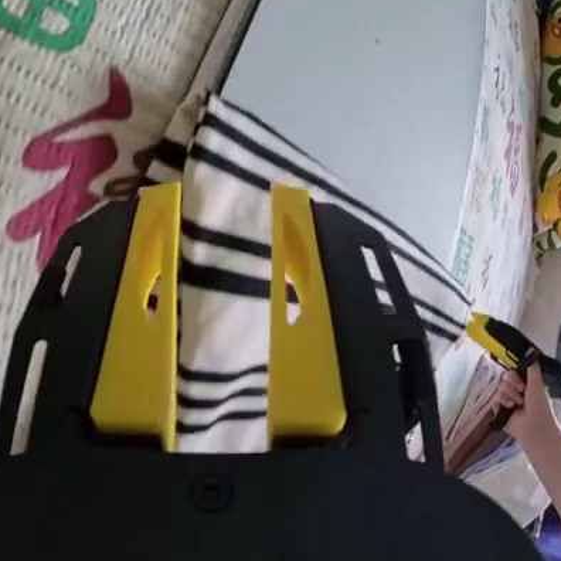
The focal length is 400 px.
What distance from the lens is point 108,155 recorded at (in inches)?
6.03

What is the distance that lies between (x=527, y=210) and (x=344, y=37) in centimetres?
97.2

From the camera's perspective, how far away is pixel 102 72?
0.140 m

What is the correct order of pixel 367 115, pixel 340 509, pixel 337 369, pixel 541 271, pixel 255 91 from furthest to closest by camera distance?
pixel 541 271 > pixel 367 115 > pixel 255 91 > pixel 337 369 > pixel 340 509

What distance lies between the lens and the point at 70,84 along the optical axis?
13.2 centimetres

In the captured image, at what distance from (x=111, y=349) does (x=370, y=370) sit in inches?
1.98

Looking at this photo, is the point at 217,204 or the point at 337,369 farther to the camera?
the point at 217,204

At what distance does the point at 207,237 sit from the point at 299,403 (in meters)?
0.111

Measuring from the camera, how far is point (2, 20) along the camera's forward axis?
0.345 feet

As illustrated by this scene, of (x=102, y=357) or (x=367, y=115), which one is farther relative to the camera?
(x=367, y=115)

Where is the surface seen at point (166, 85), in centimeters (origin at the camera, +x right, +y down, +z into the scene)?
(-5.2, -8.9, 16.3)

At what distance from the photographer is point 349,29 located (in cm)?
23.1

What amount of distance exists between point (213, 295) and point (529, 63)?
1061 mm

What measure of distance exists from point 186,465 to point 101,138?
141 mm

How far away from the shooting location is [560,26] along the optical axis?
88.4cm

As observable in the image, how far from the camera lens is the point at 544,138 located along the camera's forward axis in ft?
3.100

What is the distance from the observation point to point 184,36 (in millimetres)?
163

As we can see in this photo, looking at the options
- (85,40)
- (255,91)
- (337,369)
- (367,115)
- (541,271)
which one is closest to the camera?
(337,369)

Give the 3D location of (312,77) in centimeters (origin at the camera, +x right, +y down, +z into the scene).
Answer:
(2.2, -11.7, 21.4)

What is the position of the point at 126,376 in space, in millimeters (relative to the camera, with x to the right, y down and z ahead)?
(-28, 19, 71)

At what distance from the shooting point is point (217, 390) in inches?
7.76

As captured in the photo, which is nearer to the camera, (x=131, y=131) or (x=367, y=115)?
(x=131, y=131)

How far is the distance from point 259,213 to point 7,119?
4.69 inches
